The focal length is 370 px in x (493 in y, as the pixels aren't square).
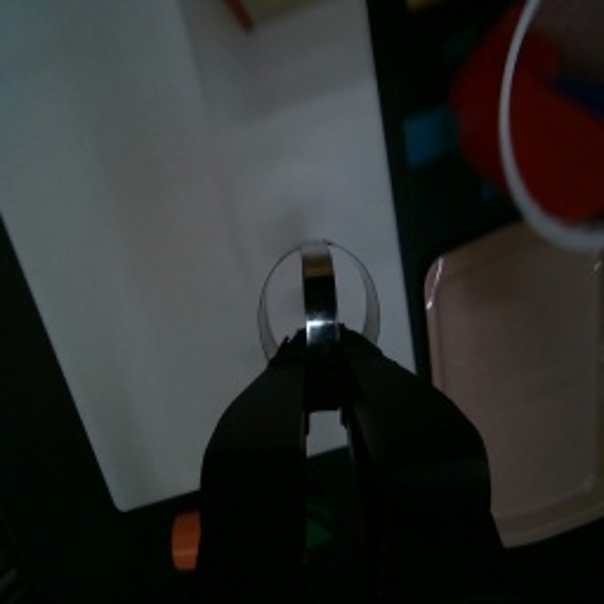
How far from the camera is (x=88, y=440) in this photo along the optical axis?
0.24 m

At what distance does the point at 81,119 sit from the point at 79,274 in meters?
0.07

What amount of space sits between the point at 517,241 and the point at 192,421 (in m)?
0.22

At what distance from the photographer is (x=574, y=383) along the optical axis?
9.55 inches

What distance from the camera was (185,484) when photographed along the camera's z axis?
0.825 feet

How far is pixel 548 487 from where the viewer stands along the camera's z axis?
25.9cm

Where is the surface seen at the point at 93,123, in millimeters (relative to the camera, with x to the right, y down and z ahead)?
(-116, -73, 202)

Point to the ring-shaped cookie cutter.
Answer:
(322, 286)

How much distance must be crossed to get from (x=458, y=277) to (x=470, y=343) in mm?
35

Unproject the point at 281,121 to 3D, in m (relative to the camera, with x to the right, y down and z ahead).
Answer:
(-0.012, -0.074, 0.204)

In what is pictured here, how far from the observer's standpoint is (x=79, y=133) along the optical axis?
0.20 metres

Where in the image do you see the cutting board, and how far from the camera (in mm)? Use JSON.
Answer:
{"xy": [213, 237], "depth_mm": 217}

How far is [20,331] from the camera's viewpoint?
0.23m

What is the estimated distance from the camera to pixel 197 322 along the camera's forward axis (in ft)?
0.75

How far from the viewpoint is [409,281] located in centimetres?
22.5

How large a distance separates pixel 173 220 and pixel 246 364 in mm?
79
